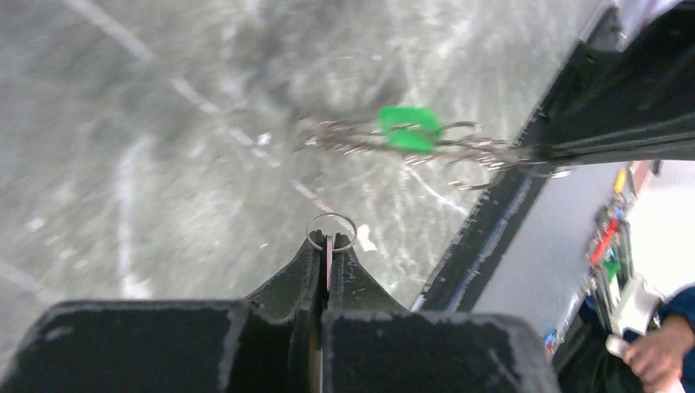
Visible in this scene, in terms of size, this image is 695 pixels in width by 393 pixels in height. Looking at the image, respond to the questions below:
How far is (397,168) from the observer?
0.318 m

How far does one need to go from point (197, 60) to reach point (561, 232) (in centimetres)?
61.9

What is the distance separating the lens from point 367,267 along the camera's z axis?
1.083 ft

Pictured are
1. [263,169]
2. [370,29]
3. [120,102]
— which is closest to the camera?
[120,102]

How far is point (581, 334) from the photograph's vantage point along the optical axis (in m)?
0.995

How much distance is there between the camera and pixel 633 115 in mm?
142

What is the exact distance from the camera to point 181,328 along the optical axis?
0.033 metres

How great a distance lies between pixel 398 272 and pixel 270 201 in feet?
0.557

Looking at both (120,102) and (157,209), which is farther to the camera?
(157,209)

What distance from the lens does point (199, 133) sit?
8.25 inches

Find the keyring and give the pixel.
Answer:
[459,147]

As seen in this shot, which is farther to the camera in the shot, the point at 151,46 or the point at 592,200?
the point at 592,200

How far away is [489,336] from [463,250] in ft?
1.357

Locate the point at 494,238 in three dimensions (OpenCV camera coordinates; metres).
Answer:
(0.191, 0.052, 0.456)

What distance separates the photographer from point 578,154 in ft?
0.499

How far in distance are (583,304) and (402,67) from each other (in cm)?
98.5

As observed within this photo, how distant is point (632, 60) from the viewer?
15.5cm

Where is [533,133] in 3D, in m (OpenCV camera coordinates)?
(0.240, -0.083, 0.452)

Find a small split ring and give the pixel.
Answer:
[330, 229]
